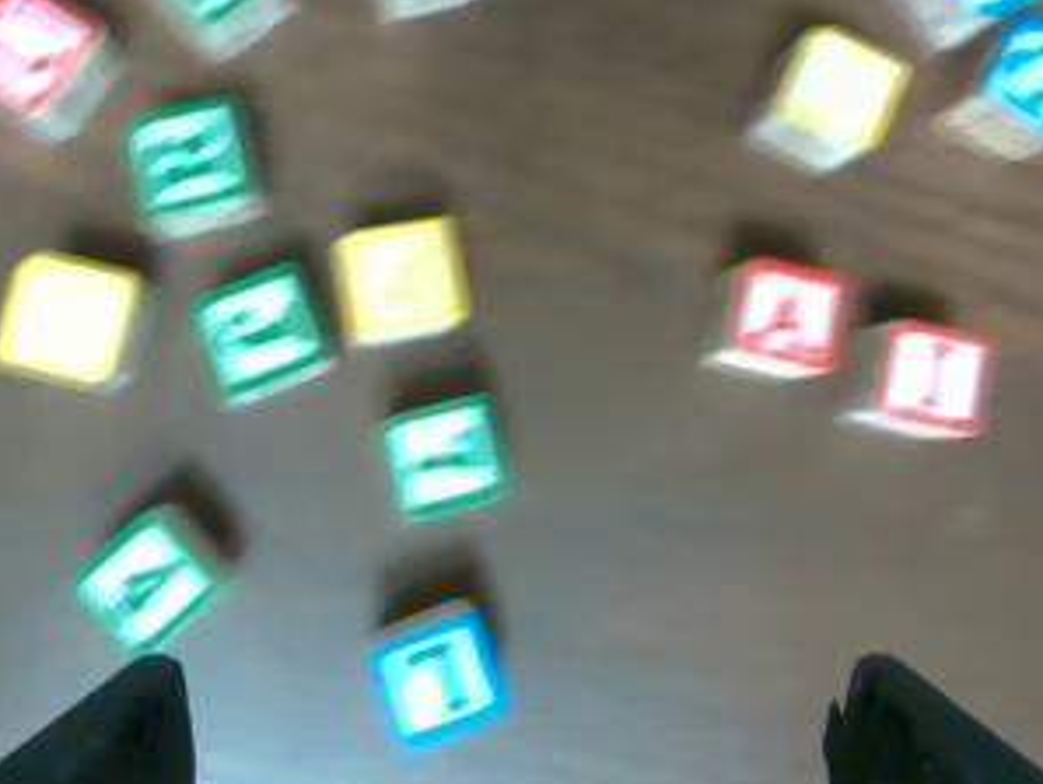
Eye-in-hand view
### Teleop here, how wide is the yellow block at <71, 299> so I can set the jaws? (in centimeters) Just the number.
3.4

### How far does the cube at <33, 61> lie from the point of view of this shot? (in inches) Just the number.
12.5

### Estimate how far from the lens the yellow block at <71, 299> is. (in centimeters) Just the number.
31.2

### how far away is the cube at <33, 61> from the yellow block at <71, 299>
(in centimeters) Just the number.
6.8

